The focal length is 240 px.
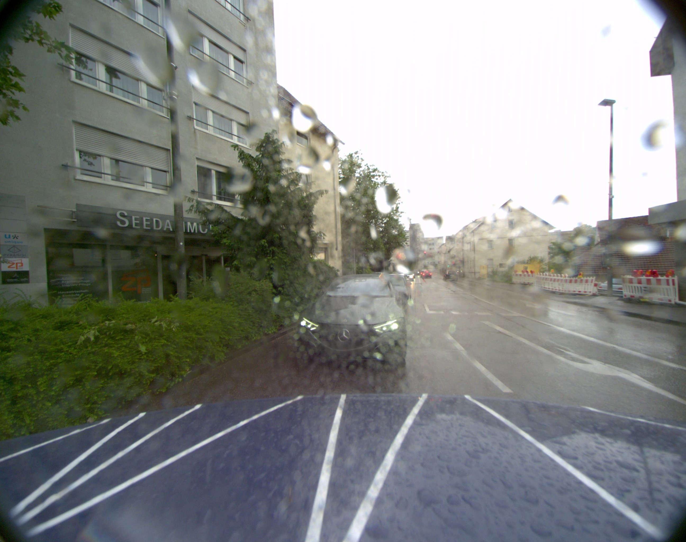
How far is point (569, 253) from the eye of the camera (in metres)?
64.7

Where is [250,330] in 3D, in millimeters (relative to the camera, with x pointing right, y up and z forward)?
(-2013, -1232, 5181)

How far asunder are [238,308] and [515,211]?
1659 inches

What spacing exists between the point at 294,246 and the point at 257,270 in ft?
4.65

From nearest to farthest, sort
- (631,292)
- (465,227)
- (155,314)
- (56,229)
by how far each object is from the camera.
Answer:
1. (155,314)
2. (56,229)
3. (631,292)
4. (465,227)

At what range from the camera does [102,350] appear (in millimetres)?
2736

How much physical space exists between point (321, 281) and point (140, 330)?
7.27 m

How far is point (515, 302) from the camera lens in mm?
22954

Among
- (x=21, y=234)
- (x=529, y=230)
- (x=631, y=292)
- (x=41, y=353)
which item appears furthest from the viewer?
(x=529, y=230)

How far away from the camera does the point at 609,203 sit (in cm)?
1234

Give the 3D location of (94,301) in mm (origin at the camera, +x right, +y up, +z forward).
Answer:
(-8991, -993, 8672)

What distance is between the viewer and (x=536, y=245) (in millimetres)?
34978

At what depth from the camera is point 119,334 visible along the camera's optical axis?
3.08 m

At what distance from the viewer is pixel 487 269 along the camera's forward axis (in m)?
32.5

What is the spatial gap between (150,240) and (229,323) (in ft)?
18.4

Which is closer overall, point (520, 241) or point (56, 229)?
point (56, 229)

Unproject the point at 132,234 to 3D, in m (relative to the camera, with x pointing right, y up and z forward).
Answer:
(-6.48, 1.19, 7.39)

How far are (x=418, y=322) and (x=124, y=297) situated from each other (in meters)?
11.1

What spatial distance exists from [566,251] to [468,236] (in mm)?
44223

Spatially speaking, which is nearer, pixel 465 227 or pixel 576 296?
pixel 576 296

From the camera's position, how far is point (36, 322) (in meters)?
2.99

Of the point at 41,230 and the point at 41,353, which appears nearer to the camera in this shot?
the point at 41,353

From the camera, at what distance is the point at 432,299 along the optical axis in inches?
564
